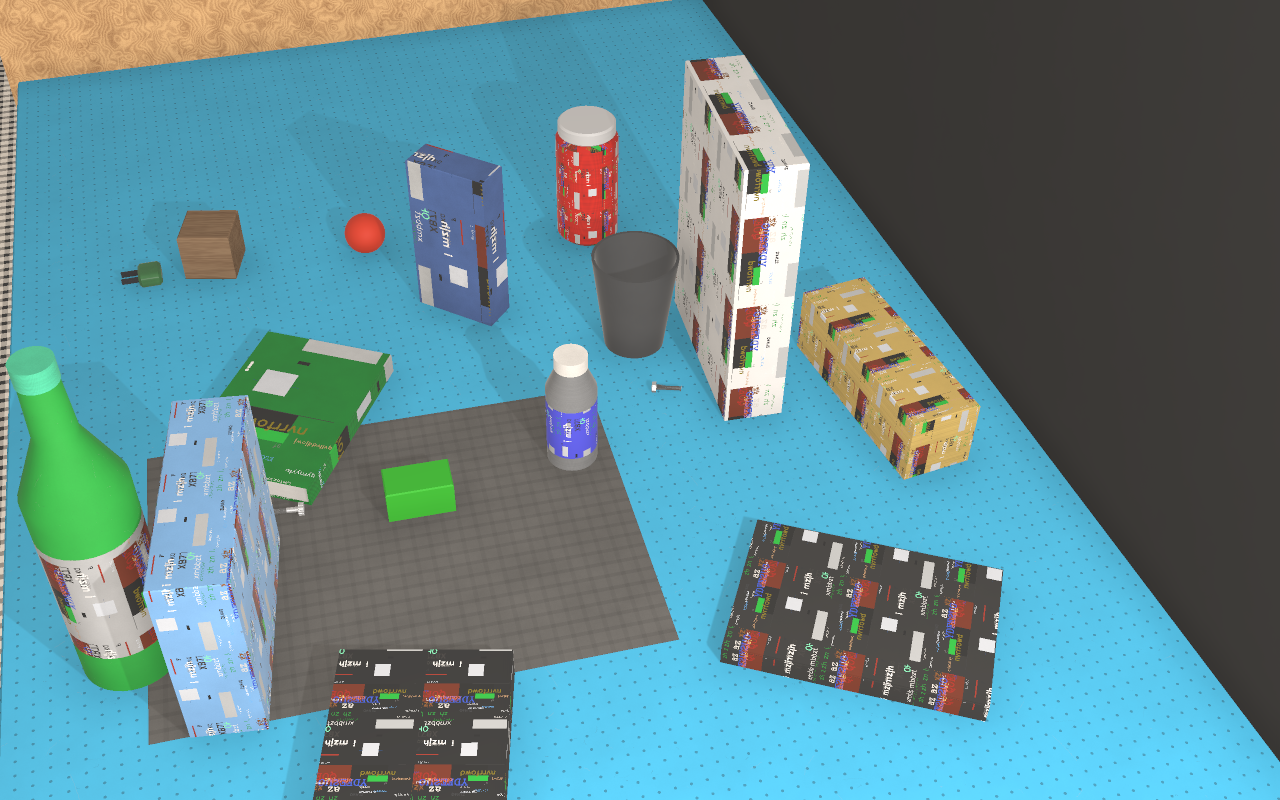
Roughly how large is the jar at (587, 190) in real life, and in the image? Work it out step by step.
Physical span ~ 14.9 cm
Endpoints: (587, 106), (587, 245)
Span in the image = 245 - 106 = 139 px
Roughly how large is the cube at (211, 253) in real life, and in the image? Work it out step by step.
Physical span ~ 7.1 cm
Endpoints: (211, 210), (211, 278)
Span in the image = 278 - 210 = 68 px
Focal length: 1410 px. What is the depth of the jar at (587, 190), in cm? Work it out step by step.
Distance = focal length * physical span / span in the image = 1410 * 14.9 / 139 = 151.1 cm
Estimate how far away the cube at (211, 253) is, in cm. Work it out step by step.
Distance = focal length * physical span / span in the image = 1410 * 7.1 / 68 = 147.2 cm
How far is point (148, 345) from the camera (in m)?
1.39
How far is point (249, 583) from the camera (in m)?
1.03
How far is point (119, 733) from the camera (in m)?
1.05
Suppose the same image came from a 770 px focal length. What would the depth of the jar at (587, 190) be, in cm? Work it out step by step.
Distance = focal length * physical span / span in the image = 770 * 14.9 / 139 = 82.5 cm
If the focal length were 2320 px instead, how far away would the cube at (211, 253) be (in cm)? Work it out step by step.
Distance = focal length * physical span / span in the image = 2320 * 7.1 / 68 = 242.2 cm
